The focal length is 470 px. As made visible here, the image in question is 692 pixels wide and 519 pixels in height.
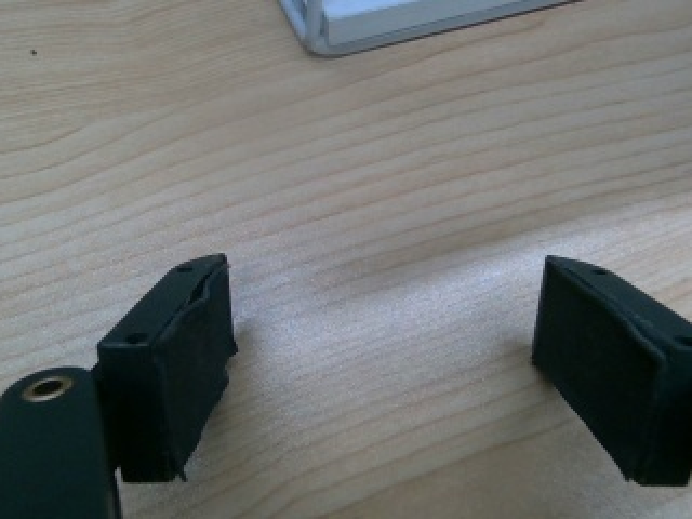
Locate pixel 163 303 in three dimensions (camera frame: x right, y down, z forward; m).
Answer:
(-0.029, 0.007, 0.074)

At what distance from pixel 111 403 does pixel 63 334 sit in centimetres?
5.3

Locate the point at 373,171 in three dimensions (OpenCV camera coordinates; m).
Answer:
(0.007, -0.025, 0.132)

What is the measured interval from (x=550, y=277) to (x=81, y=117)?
0.138 metres

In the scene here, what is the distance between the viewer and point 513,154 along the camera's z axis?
0.136m

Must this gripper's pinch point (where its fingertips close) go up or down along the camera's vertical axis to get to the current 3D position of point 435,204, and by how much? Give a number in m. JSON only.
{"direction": "up", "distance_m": 0.022}

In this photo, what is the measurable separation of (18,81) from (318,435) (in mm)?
147

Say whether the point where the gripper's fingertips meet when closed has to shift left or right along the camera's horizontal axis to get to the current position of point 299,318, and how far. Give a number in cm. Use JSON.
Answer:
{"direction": "left", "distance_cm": 1.8}

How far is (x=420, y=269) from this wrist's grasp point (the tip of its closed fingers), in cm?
1.3

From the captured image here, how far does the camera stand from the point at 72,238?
120 mm

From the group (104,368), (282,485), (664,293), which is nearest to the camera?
(104,368)

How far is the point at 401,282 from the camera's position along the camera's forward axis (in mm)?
115

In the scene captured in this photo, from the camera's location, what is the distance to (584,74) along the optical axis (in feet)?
0.502

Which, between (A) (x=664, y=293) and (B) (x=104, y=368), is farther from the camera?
(A) (x=664, y=293)

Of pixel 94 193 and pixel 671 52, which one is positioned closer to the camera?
pixel 94 193

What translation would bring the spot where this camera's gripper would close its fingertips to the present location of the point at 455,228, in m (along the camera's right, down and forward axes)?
(0.021, -0.016, 0.010)

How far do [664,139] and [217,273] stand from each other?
0.135 meters

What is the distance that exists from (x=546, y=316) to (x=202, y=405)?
0.064m

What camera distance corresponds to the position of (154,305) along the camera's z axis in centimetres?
7.4

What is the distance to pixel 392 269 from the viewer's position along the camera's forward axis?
117 millimetres

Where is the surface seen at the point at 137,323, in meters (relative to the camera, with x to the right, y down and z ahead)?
(-0.031, 0.009, 0.069)

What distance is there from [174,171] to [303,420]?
0.078 metres

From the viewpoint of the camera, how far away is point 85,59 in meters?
0.154

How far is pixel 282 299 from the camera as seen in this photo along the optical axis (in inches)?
4.43

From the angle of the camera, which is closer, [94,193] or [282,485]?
[282,485]

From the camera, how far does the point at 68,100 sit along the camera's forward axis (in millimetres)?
145

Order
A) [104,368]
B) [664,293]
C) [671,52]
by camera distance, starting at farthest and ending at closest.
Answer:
[671,52]
[664,293]
[104,368]
